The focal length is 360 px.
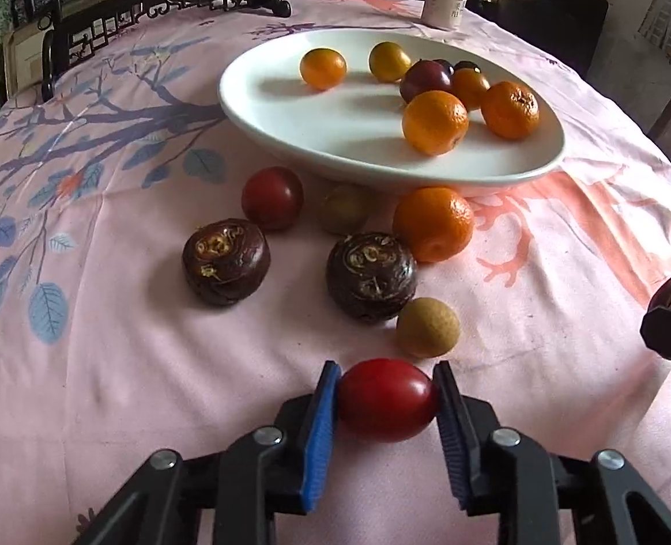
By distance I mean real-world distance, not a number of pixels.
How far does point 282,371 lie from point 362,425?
4.3 cm

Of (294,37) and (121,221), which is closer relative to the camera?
(121,221)

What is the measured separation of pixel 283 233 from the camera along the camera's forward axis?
17.5 centimetres

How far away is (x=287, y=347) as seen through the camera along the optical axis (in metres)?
0.14

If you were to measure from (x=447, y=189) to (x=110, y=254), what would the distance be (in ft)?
0.57

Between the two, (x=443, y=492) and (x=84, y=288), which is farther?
(x=84, y=288)

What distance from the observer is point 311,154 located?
156mm

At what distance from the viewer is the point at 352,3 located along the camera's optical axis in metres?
0.52

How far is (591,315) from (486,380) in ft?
0.26

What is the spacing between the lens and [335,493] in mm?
105

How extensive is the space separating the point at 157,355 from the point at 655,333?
203 mm

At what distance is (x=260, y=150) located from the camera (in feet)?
0.71

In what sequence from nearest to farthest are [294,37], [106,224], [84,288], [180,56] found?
[84,288] < [106,224] < [294,37] < [180,56]

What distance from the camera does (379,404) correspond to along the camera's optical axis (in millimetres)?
101

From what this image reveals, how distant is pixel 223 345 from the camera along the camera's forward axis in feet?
0.46

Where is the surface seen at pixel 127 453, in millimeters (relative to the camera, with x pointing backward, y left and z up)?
(-107, 84, -68)

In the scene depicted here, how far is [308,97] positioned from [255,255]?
6.37 inches

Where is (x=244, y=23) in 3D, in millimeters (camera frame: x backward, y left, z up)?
(-405, 144, 353)

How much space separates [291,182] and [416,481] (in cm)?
13.9

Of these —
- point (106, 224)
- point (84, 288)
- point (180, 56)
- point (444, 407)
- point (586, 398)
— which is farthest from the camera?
point (180, 56)

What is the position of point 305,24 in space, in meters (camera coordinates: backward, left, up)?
(-0.401, 0.054, 0.340)

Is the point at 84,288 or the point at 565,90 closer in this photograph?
the point at 84,288

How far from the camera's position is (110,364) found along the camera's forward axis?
5.07 inches
